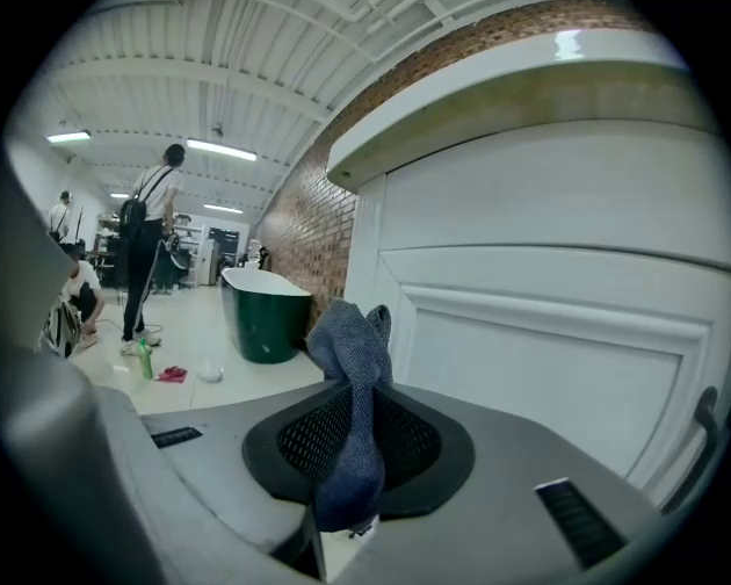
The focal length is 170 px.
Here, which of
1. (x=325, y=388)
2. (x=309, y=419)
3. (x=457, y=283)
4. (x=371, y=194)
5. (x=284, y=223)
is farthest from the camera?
(x=284, y=223)

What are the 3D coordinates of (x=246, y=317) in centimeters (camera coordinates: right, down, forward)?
(-82.3, 17.5, 107.5)

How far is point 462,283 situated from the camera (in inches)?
5.28

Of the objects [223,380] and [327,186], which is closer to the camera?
[223,380]

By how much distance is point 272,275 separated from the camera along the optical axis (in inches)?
81.05

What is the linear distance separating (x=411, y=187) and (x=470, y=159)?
0.219 feet

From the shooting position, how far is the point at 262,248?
309.8cm

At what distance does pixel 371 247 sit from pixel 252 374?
1241 millimetres

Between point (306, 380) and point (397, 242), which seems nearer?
point (397, 242)

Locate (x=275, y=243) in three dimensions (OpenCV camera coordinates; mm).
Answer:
(-1489, -816, 2660)

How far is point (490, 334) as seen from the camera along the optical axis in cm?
12.0

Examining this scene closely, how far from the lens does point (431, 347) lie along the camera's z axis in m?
0.159

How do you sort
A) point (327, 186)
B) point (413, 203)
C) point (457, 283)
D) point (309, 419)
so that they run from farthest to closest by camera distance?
1. point (327, 186)
2. point (413, 203)
3. point (457, 283)
4. point (309, 419)

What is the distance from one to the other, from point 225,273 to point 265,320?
87.4 centimetres

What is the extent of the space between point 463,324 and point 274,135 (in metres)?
3.559

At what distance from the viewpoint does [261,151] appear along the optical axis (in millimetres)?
2379

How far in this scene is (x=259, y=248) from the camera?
316.6 centimetres

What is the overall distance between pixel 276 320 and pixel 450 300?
4.035 feet

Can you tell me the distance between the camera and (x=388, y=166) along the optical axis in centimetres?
16.9

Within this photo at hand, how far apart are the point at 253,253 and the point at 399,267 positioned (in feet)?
13.010

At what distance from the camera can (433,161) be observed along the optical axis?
14.7cm

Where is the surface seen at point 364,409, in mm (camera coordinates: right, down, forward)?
(0, 68, 92)

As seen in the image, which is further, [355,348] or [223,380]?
[223,380]
